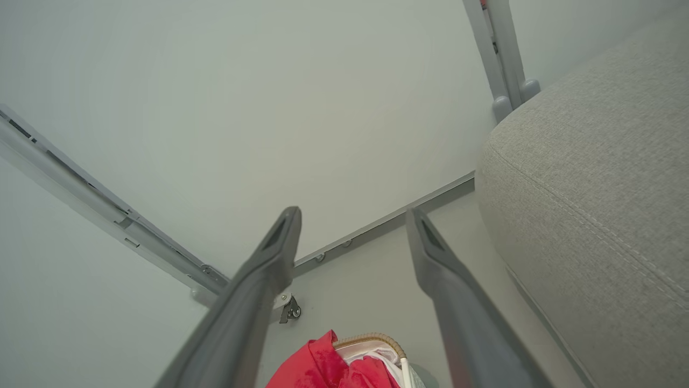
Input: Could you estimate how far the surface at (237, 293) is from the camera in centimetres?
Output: 7
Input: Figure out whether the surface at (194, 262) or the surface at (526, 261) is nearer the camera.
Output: surface at (526, 261)
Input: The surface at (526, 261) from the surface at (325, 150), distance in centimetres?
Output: 48
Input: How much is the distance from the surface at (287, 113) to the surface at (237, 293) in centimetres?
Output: 59
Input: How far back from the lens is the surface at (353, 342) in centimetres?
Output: 46
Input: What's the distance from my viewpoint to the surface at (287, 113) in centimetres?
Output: 61
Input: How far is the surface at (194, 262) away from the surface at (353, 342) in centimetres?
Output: 62
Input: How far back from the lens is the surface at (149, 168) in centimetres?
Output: 67
